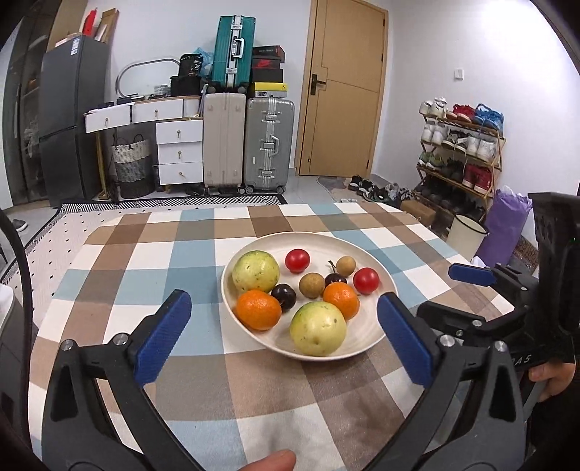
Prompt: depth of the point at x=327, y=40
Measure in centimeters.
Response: 157.0 cm

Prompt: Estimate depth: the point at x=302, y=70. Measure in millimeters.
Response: 1709 mm

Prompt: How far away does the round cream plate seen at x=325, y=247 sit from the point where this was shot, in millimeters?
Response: 310 mm

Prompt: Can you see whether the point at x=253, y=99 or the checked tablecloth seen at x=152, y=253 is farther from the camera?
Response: the point at x=253, y=99

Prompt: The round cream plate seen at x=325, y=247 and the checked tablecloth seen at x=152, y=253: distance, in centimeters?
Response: 24.7 cm

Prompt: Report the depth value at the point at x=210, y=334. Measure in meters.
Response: 0.185 m

